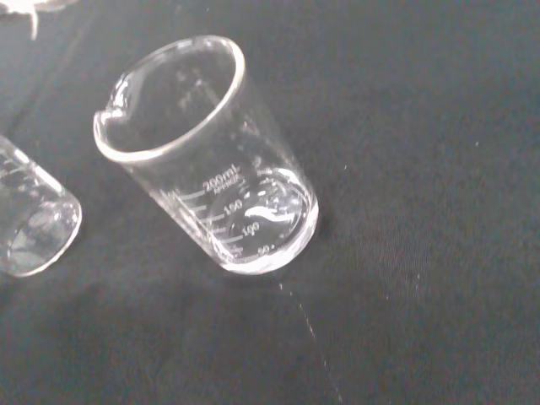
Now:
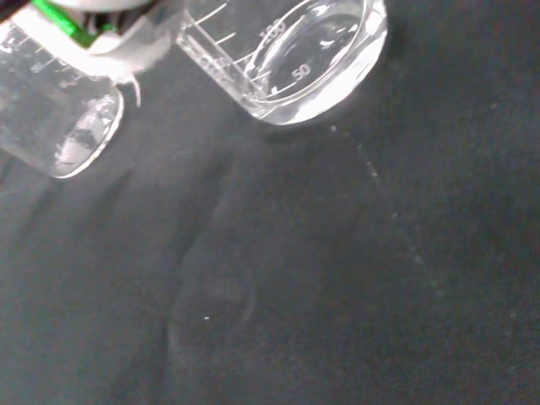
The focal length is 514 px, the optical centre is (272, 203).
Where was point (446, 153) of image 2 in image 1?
[358, 325]
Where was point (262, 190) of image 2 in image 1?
[225, 326]
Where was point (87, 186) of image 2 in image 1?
[48, 290]
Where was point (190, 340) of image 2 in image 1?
out of view
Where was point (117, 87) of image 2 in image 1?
[73, 194]
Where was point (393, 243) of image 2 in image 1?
[325, 386]
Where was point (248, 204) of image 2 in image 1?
[213, 336]
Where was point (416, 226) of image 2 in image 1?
[340, 375]
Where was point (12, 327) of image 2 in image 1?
out of view
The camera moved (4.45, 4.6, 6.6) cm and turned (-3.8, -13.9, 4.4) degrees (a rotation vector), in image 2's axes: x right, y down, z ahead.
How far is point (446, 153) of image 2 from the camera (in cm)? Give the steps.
In image 1: (358, 325)
Lens distortion: small
Without the rotation = (358, 325) rotated by (3.8, 13.9, -4.4) degrees = (501, 285)
Shift in y = 285 - 153 = 132 px
Pixels from centre = 285 - 203 = 82 px
Depth = (focal length · move down - pixels from centre · move ahead) / shift = (514 · 4.6 - 82 · 6.6) / 132 = (2364.4 - 541.2) / 132 = 1823.2 / 132 = 13.8 cm
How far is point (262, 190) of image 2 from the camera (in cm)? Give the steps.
In image 1: (225, 326)
Lens distortion: small
Without the rotation = (225, 326) rotated by (3.8, 13.9, -4.4) degrees = (358, 290)
Shift in y = 290 - 190 = 100 px
Pixels from centre = 290 - 203 = 87 px
Depth = (focal length · move down - pixels from centre · move ahead) / shift = (514 · 4.6 - 87 · 6.6) / 100 = (2364.4 - 574.2) / 100 = 1790.2 / 100 = 17.9 cm
